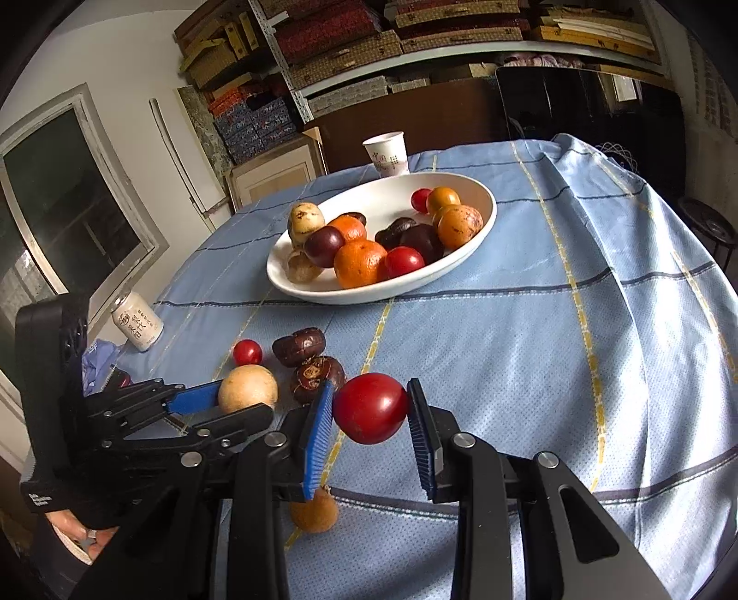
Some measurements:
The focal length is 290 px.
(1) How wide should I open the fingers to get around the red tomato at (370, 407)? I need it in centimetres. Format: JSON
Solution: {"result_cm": 3.1}
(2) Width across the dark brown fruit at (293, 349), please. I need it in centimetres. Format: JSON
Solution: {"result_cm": 2.2}
